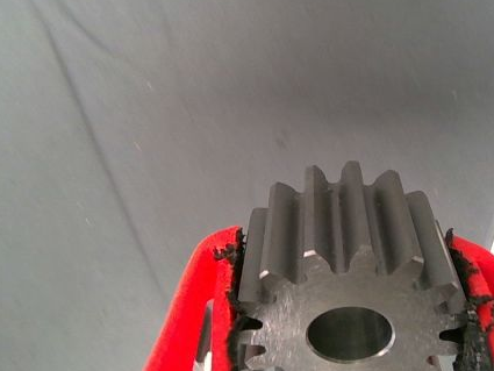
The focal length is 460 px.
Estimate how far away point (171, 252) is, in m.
0.212
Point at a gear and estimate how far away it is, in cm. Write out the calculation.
Position in the image: (351, 286)
Edges: (239, 288), (456, 275)
Span in pixels = √((456 − 239)² + (288 − 275)²) = 217 px
Actual span ≈ 3.6 cm
Depth = focal length × actual span / span in pixels = 460 × 3.6 / 217 = 7.6 cm
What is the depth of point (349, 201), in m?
0.081
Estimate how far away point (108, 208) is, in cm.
20.1
